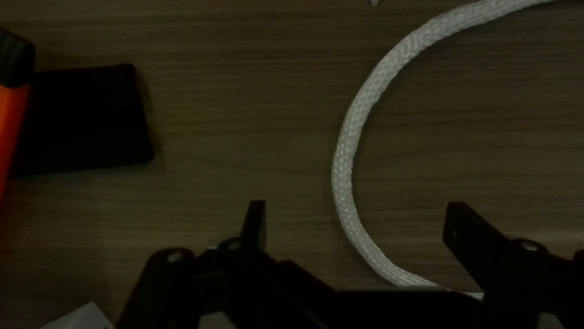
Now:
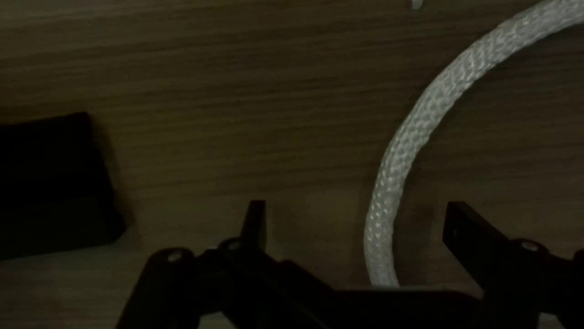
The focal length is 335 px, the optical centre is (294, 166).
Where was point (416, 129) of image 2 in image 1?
[370, 90]
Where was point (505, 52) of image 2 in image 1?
[431, 39]
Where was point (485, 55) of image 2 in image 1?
[418, 40]
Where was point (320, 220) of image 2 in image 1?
[300, 157]
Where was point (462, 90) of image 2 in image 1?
[402, 64]
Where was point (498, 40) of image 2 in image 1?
[426, 31]
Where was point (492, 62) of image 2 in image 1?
[422, 46]
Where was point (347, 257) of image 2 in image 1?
[318, 187]
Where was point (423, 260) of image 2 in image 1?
[373, 191]
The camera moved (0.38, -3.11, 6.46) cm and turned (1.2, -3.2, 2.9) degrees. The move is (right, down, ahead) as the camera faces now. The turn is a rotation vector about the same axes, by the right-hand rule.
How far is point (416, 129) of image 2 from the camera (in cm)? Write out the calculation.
Match in image 1: (370, 90)
Lens distortion: small
Without the rotation = (370, 90) rotated by (-1.2, 3.2, -2.9) degrees = (386, 92)
Shift in y = 92 − 129 = -37 px
Pixels from centre = 92 − 166 = -74 px
Depth = (focal length × move down − pixels from centre × move ahead) ÷ shift = (335 × (-3.11) − (-74) × 6.46) ÷ (-37) = (-1041.85 − (-478.04)) ÷ (-37) = -563.81 ÷ (-37) = 15.2 cm
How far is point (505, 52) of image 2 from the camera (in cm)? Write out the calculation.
Match in image 1: (431, 39)
Lens distortion: small
Without the rotation = (431, 39) rotated by (-1.2, 3.2, -2.9) degrees = (446, 37)
Shift in x = 446 − 505 = -59 px
Pixels from centre = 446 − 294 = 152 px
Depth = (focal length × move right − pixels from centre × move ahead) ÷ shift = (335 × 0.38 − 152 × 6.46) ÷ (-59) = (127.3 − 981.92) ÷ (-59) = -854.62 ÷ (-59) = 14.5 cm
